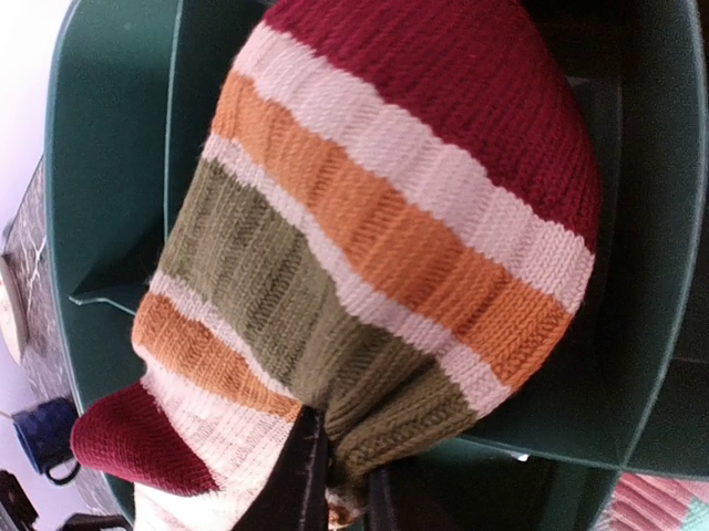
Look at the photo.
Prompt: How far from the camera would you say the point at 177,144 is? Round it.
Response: about 4 inches

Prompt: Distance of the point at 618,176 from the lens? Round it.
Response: about 4 inches

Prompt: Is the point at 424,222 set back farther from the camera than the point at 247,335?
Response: no

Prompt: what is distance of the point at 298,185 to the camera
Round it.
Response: about 3 inches

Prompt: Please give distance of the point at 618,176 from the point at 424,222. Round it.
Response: about 3 inches

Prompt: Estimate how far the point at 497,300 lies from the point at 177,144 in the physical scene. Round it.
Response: about 3 inches

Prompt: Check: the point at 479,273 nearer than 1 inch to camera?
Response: no

